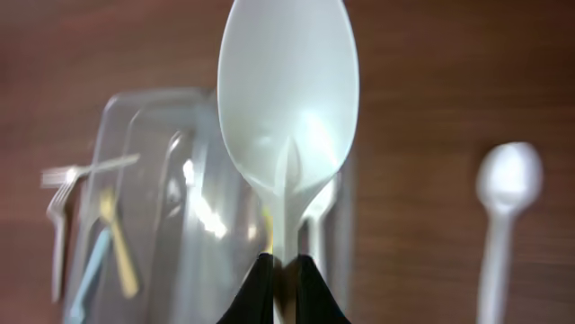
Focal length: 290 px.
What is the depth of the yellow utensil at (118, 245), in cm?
40.8
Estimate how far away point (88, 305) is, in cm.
38.9
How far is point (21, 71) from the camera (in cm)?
54.7
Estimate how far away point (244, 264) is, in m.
0.33
